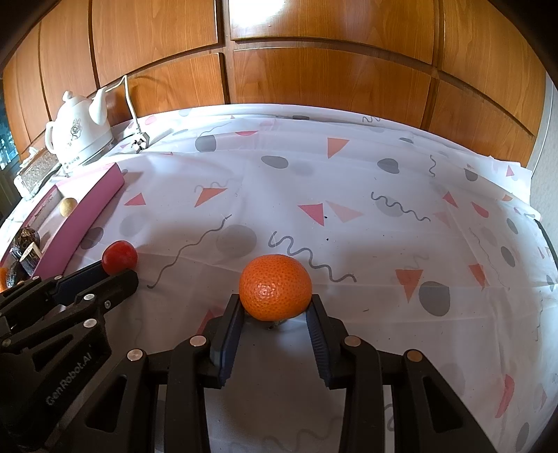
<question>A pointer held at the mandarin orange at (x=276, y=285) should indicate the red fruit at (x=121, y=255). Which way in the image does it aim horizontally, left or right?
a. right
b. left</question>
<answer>b</answer>
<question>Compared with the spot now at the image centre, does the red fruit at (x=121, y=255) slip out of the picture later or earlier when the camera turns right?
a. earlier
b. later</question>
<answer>a</answer>
